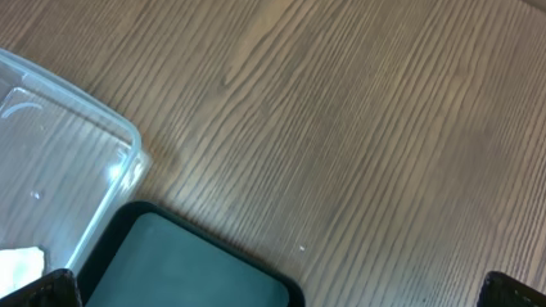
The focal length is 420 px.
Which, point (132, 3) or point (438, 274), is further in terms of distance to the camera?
point (132, 3)

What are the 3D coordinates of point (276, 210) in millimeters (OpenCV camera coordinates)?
(4, 55, 413)

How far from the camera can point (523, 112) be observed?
1.456 feet

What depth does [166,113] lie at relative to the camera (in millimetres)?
423

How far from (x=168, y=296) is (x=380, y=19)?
0.360 m

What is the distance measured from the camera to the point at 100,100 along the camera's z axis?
1.393 ft

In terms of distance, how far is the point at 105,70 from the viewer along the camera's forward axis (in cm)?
42.8

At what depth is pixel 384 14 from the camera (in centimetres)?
45.6

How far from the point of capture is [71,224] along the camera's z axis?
0.399m

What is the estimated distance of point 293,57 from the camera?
0.441 m

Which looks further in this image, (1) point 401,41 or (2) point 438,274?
(1) point 401,41

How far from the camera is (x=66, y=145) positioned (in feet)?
1.352

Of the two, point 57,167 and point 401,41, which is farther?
point 401,41

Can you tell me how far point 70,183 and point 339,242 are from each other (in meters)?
0.269

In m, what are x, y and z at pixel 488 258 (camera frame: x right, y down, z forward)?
(0.215, 0.105, 0.414)

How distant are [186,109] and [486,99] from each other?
0.319 metres

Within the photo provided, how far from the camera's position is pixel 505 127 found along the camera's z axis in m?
0.439

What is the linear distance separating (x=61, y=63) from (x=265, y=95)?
21.3 cm

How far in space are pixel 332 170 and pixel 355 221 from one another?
0.182 ft

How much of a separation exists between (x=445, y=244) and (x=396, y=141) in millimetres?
113

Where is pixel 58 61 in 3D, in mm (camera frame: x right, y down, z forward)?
(-221, -96, 427)
